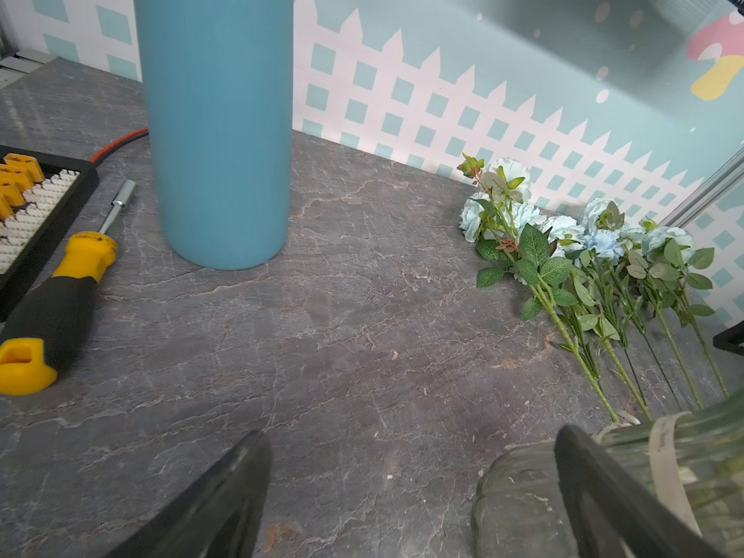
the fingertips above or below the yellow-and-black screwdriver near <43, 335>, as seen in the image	Below.
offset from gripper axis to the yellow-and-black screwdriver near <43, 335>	8.1 inches to the left / 0.8 inches down.
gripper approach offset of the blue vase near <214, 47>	5.2 inches.
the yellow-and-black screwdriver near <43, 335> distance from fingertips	8.6 inches.
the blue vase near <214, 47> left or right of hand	Left.
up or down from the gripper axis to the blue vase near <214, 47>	Up.
